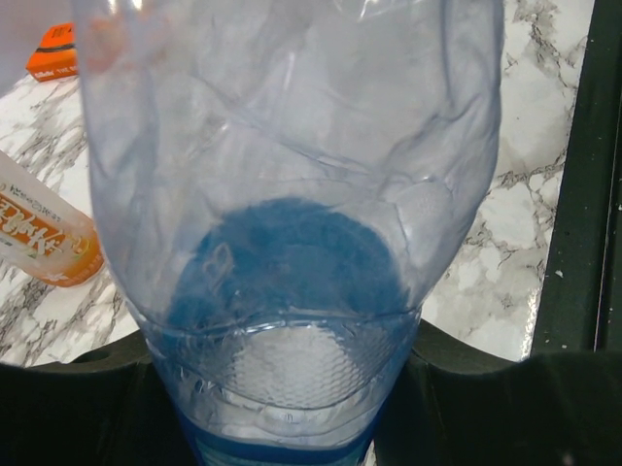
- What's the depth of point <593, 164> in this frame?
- 298 mm
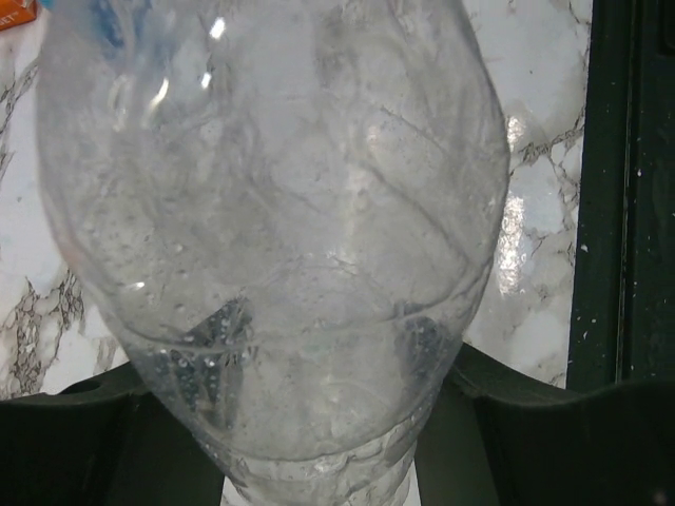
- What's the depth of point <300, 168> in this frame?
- 335 mm
